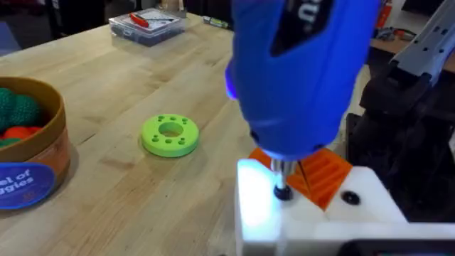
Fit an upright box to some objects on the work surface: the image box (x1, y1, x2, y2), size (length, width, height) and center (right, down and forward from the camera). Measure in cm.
- green round disc: [141, 114, 199, 157], [8.3, 8.2, 2.1], [-8.8, 1.3, 40.2] cm

